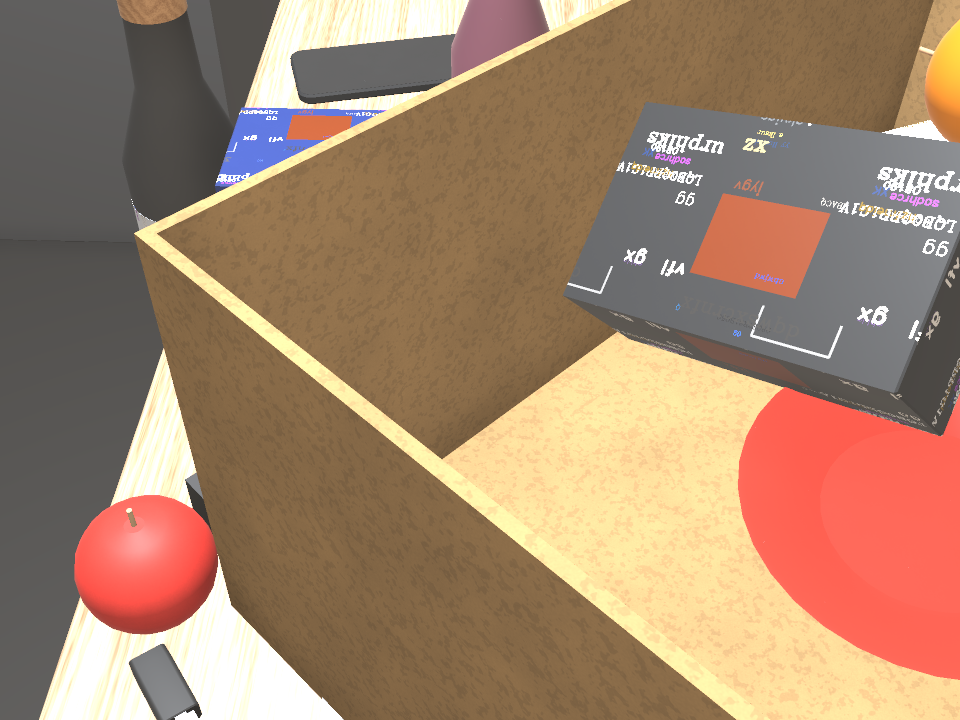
which of the phone at x=372, y=69 and the box at x=787, y=257 does the camera see from farther away
phone

Work out how far the point at x=455, y=396 is from the camera's viewpoint. Give it in cm. Roughly is fine. Just the number.
56

What's the distance to the point at x=511, y=364 from the camera position? Give it in cm. Roughly is fine. Just the number.
58

Has the point at x=509, y=498 got more than 30 cm of space between it and the camera? (yes/no)
yes

Which has the larger distance to the camera, the point at x=856, y=681 or the point at x=316, y=69?
point at x=316, y=69

From the box at x=787, y=257, how far is the phone at x=372, y=69? Give it in cm. Roughly is fine. Just the number.
53

Checking: how far is the point at x=765, y=541 from the point at x=282, y=215? Give it in cm. Roughly is fine. Just the number.
22

